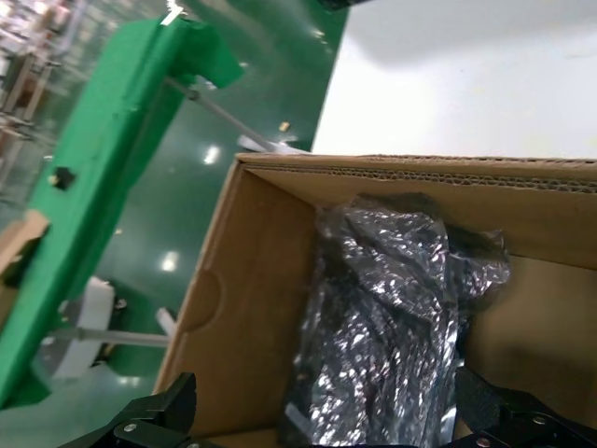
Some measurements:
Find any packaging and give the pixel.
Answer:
(386, 307)
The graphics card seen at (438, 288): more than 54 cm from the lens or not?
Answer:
can't see any graphics card
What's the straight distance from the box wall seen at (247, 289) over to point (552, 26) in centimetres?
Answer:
about 36.3 cm
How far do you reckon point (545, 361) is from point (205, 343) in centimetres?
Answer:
about 24.5 cm
